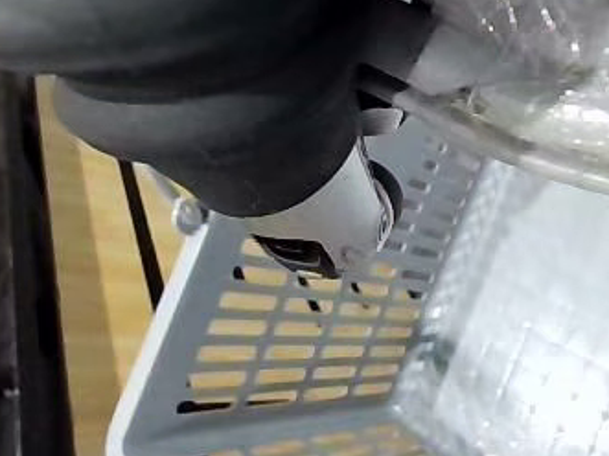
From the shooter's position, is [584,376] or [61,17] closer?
[61,17]

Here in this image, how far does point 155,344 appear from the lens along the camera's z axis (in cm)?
26.6

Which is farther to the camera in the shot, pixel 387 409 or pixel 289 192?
pixel 387 409

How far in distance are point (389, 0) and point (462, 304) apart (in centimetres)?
31.4

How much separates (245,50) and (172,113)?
14 mm

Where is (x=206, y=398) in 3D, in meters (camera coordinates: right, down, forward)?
(-0.045, 0.080, 0.282)

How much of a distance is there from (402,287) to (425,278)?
0.021 meters

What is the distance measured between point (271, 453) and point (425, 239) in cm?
14.9

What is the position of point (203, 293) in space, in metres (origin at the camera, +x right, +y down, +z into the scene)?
(-0.046, 0.029, 0.266)

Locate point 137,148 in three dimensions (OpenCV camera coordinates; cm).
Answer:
(-2.2, -1.1, 7.5)

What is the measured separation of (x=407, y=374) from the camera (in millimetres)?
361

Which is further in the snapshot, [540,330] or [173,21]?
[540,330]

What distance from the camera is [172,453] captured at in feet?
0.881

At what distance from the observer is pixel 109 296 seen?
20.18 inches

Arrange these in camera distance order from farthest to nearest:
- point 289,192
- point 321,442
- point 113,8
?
point 321,442
point 289,192
point 113,8

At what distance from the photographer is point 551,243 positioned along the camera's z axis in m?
0.334

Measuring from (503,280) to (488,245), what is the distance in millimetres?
24

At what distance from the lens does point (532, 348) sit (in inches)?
13.13

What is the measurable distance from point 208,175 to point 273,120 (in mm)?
14

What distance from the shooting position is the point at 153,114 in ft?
0.228

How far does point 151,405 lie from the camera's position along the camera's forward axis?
268 millimetres

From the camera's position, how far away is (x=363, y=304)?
331 millimetres

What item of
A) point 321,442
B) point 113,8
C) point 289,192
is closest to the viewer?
point 113,8
